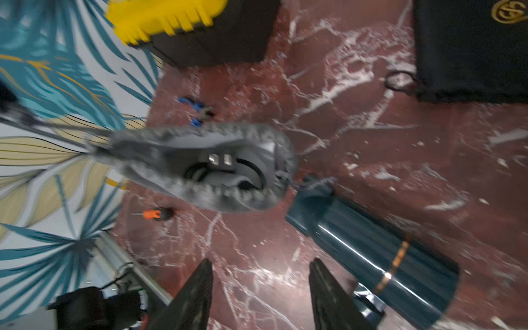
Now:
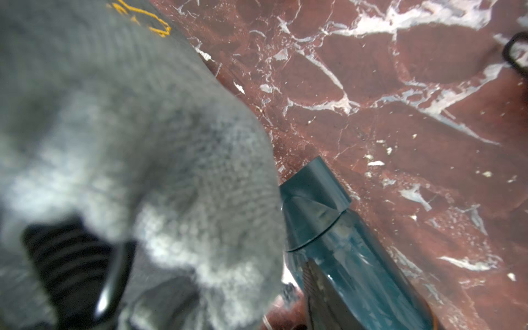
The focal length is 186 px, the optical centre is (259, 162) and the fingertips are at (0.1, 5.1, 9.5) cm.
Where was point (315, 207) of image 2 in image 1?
[317, 200]
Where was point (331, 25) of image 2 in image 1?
[298, 110]
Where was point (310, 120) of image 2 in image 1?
[305, 159]
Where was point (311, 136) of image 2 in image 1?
[309, 167]
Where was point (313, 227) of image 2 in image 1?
[317, 209]
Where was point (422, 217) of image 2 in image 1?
[397, 186]
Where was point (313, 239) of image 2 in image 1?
[318, 215]
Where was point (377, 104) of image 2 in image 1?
[337, 135]
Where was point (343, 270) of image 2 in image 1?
[328, 221]
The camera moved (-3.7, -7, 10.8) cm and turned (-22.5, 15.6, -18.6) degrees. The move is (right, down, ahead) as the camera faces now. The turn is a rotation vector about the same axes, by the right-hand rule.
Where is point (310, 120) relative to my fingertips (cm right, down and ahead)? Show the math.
In image 1: (305, 159)
Lens distortion: small
Corrected for the turn = (305, 159) rotated by (22.5, -15.6, 18.6) degrees = (266, 91)
Parallax in x = 266 - 310 = -44 px
Pixels from centre = 266 - 259 = 7 px
Depth = (focal length * move right - pixels from centre * move ahead) / parallax = (186 * (-3.7) - 7 * 10.8) / (-44) = (-688.2 - 75.6) / (-44) = -763.8 / (-44) = 17.4 cm
Right of the camera ≈ 4.8 cm
Down from the camera ≈ -3.7 cm
Offset = (right, down, depth) - fingertips = (4.8, -3.7, 17.4) - (0.1, 5.1, 9.5) = (4.7, -8.8, 7.9) cm
Between the fingers? no
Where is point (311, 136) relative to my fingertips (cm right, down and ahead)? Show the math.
In image 1: (309, 167)
Lens distortion: small
Corrected for the turn = (309, 167) rotated by (22.5, -15.6, 18.6) degrees = (267, 101)
Parallax in x = 267 - 311 = -44 px
Pixels from centre = 267 - 259 = 8 px
Depth = (focal length * move right - pixels from centre * move ahead) / parallax = (186 * (-3.7) - 8 * 10.8) / (-44) = (-688.2 - 86.4) / (-44) = -774.6 / (-44) = 17.6 cm
Right of the camera ≈ 4.9 cm
Down from the camera ≈ -2.3 cm
Offset = (right, down, depth) - fingertips = (4.9, -2.3, 17.6) - (0.1, 5.1, 9.5) = (4.8, -7.4, 8.1) cm
Between the fingers? no
